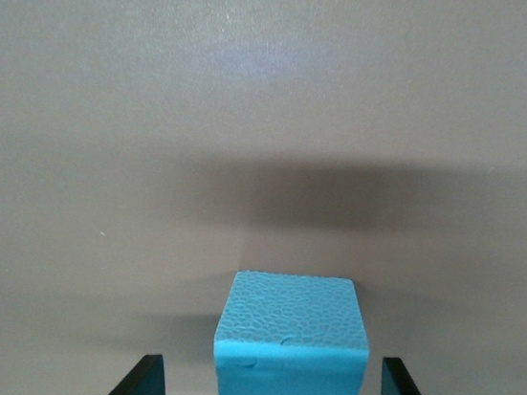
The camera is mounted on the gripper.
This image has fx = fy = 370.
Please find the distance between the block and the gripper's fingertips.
31 mm
